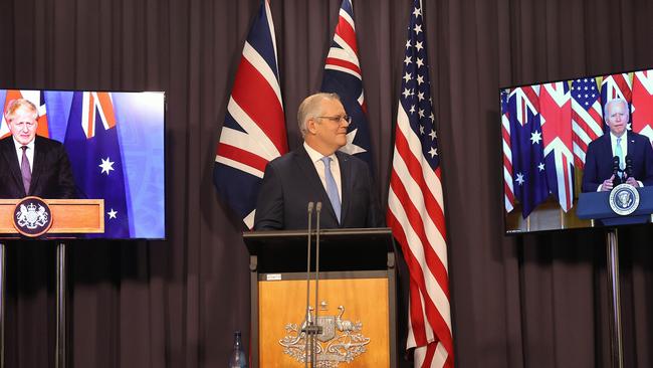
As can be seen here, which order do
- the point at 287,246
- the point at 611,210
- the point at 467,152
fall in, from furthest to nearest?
the point at 467,152, the point at 611,210, the point at 287,246

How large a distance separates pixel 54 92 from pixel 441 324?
2.73 m

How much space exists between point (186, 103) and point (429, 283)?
204 cm

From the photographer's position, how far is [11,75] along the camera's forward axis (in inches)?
246

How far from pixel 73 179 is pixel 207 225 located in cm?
102

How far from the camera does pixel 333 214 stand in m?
4.90

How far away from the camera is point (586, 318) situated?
591 cm

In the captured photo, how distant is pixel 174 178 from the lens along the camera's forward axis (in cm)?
622

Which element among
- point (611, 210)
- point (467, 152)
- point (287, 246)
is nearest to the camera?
point (287, 246)

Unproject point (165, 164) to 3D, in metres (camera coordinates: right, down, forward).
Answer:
(-0.97, -0.12, 5.62)

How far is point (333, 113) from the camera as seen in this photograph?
5105mm

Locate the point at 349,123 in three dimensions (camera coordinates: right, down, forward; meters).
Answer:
(0.14, -0.37, 5.67)

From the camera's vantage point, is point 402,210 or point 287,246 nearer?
point 287,246

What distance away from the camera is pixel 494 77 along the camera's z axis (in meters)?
6.23

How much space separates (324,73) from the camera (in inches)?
242

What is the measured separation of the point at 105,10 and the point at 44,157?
52.6 inches

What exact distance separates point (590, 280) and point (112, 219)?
3.01 m

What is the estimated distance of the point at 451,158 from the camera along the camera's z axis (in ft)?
20.4

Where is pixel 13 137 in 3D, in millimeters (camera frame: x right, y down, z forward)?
(-1853, -277, 5520)

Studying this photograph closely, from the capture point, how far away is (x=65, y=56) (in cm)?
630

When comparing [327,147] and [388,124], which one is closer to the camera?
[327,147]

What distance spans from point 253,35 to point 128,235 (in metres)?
1.60

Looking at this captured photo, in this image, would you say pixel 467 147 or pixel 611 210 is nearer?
pixel 611 210
